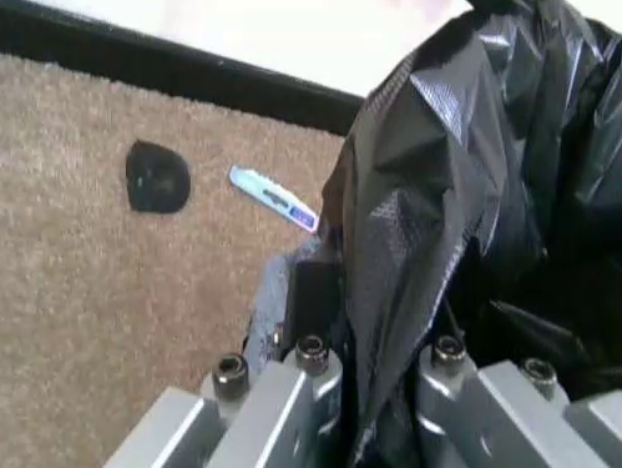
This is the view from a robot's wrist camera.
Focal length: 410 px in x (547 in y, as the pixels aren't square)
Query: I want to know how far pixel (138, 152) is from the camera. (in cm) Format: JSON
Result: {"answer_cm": 41.3}
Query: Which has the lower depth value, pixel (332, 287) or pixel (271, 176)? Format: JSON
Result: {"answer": "pixel (332, 287)"}
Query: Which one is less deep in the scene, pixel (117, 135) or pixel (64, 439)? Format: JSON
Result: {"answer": "pixel (64, 439)"}
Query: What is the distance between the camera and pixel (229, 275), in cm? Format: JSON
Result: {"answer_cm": 41.2}
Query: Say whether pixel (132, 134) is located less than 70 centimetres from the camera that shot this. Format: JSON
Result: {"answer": true}
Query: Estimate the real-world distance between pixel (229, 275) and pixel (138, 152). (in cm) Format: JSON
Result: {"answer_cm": 13.0}
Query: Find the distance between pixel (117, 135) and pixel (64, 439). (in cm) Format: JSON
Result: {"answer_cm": 21.7}
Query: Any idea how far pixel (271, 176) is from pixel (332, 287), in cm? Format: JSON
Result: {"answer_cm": 37.1}
